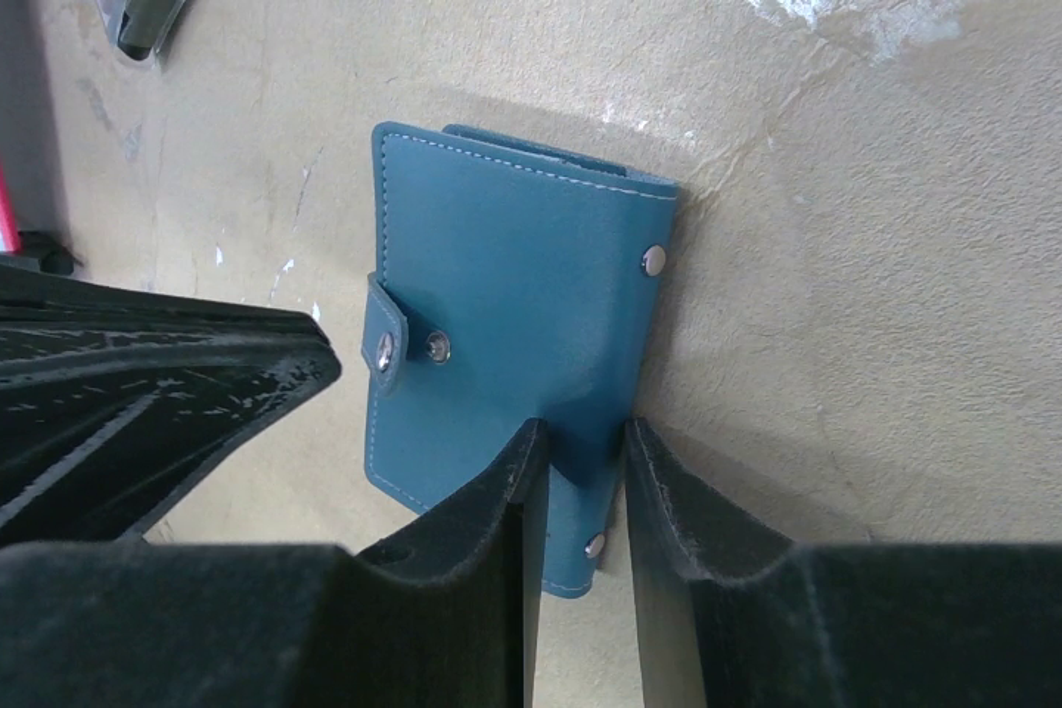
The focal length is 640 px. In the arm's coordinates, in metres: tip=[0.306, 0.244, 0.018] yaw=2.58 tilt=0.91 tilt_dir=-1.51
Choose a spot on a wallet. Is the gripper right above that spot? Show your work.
Wallet: pixel (522, 227)
Spot straight below the gripper: (586, 430)
Gap right in the picture ≈ -0.010 m
Gap up in the picture ≈ 0.046 m
Picture right, in the arm's axes = (cos(yaw), sin(yaw)) = (cos(2.58), sin(2.58)) = (-0.846, 0.533)
Picture up, in the arm's axes = (-sin(yaw), cos(yaw)) = (-0.533, -0.846)
Move = gap right × picture right + gap up × picture up = -0.010 × (-0.846, 0.533) + 0.046 × (-0.533, -0.846) = (-0.016, -0.044) m
Goal = tip + move = (0.306, 0.244) + (-0.016, -0.044) = (0.290, 0.200) m
Length of the move = √((-0.016)² + (-0.044)²) = 0.047 m
Lined up (within 0.02 m)? 0.047 ≥ 0.02, so no
